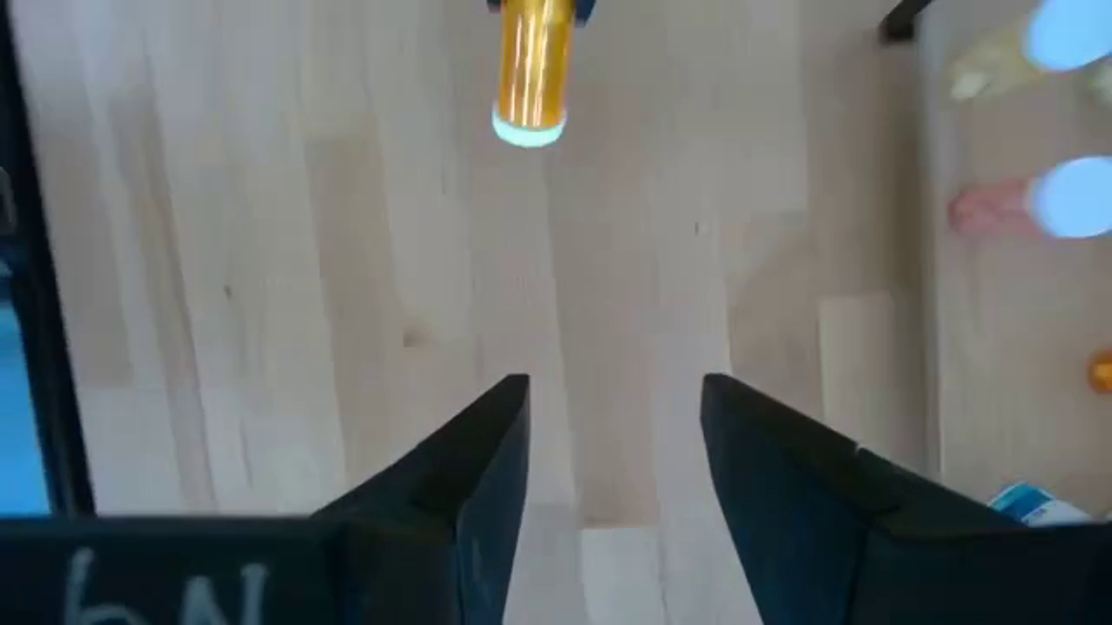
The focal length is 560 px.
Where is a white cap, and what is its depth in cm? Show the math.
Pixel: (1071, 191)
Opposite edges: (1070, 162), (1070, 236)
Apparent size = 236 - 162 = 74 px
True size ~ 2.5 cm
Depth = focal length * true size / apparent size = 560 * 2.5 / 74 = 18.9 cm
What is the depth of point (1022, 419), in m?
0.245
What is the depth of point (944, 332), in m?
0.248
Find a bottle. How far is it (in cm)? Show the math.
Pixel: (530, 42)
Opposite edges: (501, 70), (567, 75)
Apparent size = sqrt((567 - 501)**2 + (75 - 70)**2) = 66 px
True size ~ 2.2 cm
Depth = focal length * true size / apparent size = 560 * 2.2 / 66 = 18.7 cm
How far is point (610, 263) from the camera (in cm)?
30.9
